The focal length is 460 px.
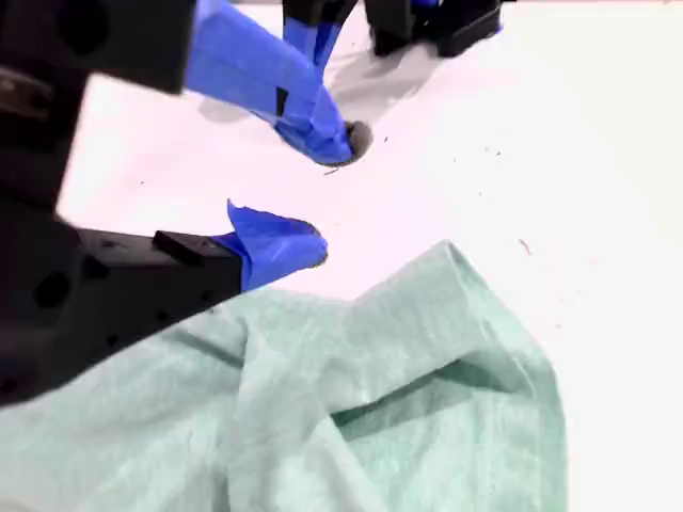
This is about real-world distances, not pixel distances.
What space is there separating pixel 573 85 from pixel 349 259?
0.211 meters

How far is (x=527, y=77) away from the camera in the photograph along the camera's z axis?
1.096 ft

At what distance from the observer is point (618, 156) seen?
263 millimetres

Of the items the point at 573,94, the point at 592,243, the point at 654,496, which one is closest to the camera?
the point at 654,496

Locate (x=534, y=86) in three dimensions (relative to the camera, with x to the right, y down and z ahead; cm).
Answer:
(11.7, -12.3, 32.5)

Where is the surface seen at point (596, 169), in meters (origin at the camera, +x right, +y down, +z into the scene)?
(0.128, -0.047, 0.258)

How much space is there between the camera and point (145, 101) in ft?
1.320

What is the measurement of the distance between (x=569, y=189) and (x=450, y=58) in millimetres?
184

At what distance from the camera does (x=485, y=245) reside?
23.2cm

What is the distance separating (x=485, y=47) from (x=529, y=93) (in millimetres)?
83

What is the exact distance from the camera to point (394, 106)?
0.338 m

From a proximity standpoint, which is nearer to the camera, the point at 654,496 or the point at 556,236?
the point at 654,496

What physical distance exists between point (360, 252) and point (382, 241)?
14 millimetres

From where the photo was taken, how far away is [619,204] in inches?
9.37

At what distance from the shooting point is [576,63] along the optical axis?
1.102ft

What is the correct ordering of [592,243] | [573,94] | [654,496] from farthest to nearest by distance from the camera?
[573,94] > [592,243] > [654,496]

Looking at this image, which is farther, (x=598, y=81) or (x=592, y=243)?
(x=598, y=81)

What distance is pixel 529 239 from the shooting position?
231 millimetres

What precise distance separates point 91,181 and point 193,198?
90 millimetres

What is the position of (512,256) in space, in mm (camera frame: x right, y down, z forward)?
(72, 5, 225)

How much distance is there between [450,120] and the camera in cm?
31.4

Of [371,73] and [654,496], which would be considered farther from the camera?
[371,73]

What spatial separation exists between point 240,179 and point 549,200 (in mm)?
191
